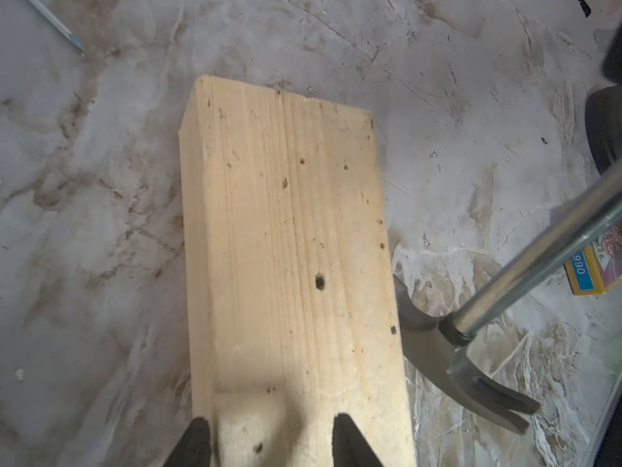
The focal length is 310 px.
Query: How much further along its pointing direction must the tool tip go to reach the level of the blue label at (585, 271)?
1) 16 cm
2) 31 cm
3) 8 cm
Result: 1
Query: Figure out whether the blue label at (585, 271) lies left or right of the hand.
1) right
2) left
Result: 1
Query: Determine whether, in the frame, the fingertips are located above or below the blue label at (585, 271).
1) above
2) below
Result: 2
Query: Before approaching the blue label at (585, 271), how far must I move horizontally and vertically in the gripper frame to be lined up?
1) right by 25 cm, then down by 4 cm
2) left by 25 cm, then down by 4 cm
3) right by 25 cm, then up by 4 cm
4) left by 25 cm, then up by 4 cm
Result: 1
